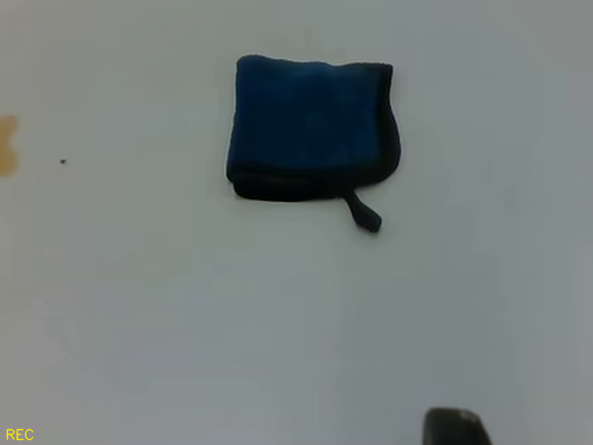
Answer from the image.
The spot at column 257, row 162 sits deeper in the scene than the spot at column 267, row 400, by 76 mm.
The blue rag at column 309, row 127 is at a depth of 585 mm.
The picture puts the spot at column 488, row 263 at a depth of 543 mm.
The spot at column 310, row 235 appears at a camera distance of 556 mm.
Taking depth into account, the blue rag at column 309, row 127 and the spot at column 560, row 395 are 237 mm apart.
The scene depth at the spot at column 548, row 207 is 567 mm.
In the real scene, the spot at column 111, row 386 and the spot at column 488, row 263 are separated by 245 mm, point to point.
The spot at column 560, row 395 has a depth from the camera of 495 mm.
